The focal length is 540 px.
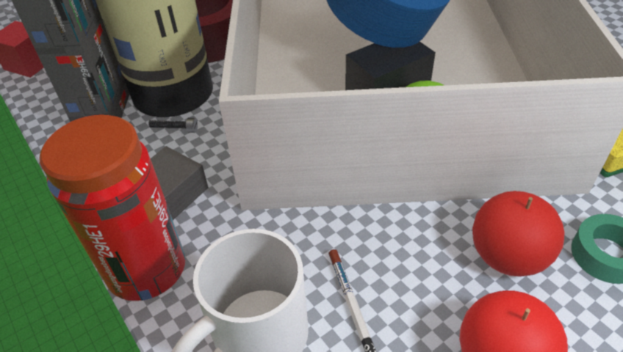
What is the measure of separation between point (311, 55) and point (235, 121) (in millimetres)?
252

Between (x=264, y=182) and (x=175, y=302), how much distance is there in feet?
0.38

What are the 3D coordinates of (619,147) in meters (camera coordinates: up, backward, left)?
(0.025, -0.460, -0.264)

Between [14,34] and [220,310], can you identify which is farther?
[14,34]

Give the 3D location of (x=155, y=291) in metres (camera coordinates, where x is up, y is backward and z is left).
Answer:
(-0.086, -0.398, 0.116)

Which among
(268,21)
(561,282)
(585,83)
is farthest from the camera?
(268,21)

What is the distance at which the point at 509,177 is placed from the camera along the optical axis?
1.457 feet

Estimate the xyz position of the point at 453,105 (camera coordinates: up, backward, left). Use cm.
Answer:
(5.1, -38.6, -10.2)

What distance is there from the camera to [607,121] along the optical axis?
40.2cm

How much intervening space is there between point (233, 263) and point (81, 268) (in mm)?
1328

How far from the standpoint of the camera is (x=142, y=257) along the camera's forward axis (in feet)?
1.21

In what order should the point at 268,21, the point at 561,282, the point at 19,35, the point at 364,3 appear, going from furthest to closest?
1. the point at 268,21
2. the point at 19,35
3. the point at 364,3
4. the point at 561,282

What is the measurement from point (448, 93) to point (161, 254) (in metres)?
0.23

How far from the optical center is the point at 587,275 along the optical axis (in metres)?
0.41

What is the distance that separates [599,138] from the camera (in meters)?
0.41

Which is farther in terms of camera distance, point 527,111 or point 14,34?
point 14,34

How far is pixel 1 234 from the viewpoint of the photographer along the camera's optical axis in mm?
1631

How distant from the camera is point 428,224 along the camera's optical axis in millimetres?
446

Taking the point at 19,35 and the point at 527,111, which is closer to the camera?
the point at 527,111

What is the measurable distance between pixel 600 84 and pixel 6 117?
6.989 ft

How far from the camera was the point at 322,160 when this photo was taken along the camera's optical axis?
423 millimetres

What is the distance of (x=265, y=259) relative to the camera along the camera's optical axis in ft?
1.23

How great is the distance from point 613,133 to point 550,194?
7.5 cm
